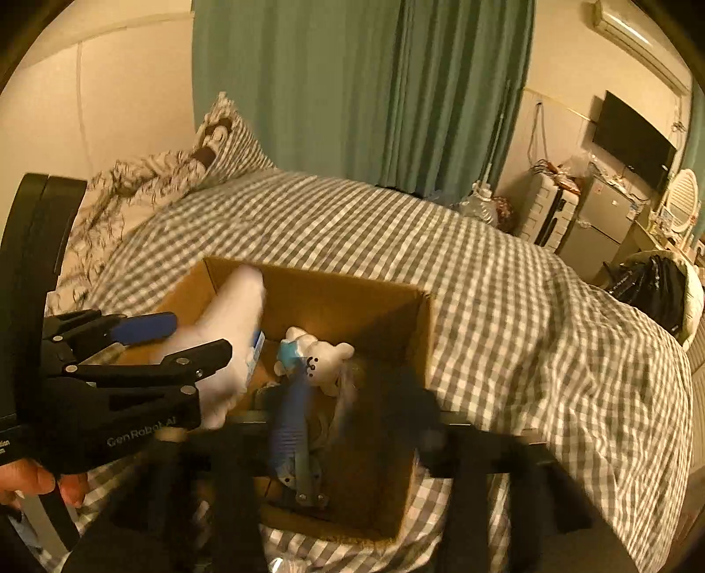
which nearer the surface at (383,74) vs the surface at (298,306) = surface at (298,306)
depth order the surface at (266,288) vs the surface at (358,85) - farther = surface at (358,85)
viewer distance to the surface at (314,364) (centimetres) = 24.0
